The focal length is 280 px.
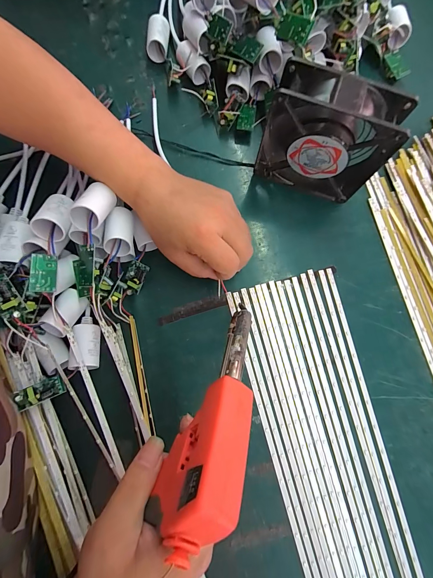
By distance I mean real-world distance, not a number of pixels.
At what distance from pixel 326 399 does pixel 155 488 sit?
7.84 inches

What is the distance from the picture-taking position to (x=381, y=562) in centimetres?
27.4

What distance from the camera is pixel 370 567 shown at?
0.896 ft

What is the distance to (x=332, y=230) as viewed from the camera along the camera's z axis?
337 millimetres

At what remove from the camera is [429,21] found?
0.39 meters

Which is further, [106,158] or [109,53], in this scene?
[109,53]

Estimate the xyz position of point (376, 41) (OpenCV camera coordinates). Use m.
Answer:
(0.211, -0.327, 0.365)

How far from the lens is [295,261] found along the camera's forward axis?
0.33 meters

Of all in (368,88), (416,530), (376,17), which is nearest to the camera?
(368,88)

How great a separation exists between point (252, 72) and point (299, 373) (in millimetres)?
364

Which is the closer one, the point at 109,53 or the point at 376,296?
the point at 376,296

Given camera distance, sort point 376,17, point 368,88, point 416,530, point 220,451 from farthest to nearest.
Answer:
point 376,17
point 416,530
point 368,88
point 220,451

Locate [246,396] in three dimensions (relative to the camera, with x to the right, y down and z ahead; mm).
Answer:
(21, 73, 188)

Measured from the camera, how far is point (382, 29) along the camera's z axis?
14.15 inches

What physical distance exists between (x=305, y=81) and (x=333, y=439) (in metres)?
0.35

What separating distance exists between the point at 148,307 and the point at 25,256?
0.415ft

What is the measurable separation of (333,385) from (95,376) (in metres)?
0.26

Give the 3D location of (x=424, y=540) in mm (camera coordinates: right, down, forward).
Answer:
(211, 255, 281)

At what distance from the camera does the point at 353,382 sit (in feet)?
1.00

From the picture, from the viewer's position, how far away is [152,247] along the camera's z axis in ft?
1.06

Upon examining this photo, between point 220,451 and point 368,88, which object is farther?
point 368,88

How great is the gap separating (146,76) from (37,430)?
1.432 feet

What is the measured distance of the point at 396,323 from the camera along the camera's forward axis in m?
0.32
